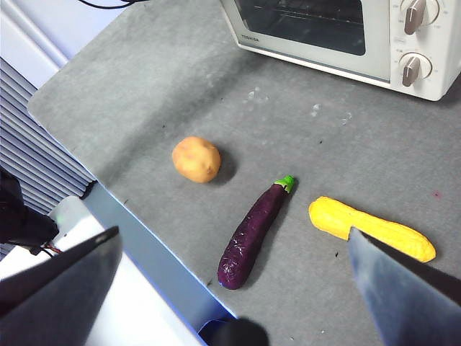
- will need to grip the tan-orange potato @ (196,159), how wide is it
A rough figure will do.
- roughly 3 inches
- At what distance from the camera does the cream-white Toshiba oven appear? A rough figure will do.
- The depth is 17 inches.
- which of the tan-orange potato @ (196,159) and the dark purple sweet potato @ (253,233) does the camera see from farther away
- The tan-orange potato is deeper.
